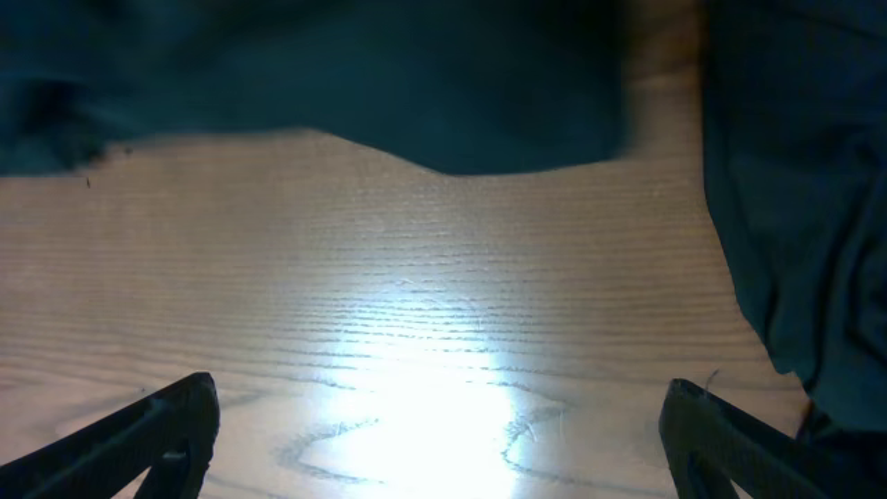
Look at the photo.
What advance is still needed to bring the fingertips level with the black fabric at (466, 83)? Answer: Looks like 181 mm.
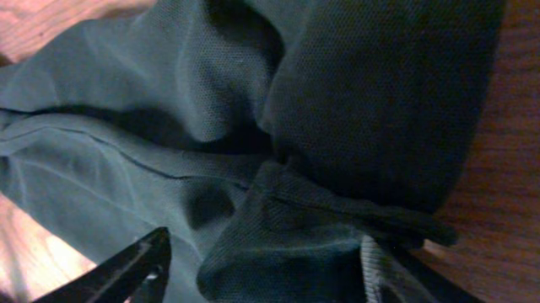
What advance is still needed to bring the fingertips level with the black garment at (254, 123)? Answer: Looks like 32 mm.
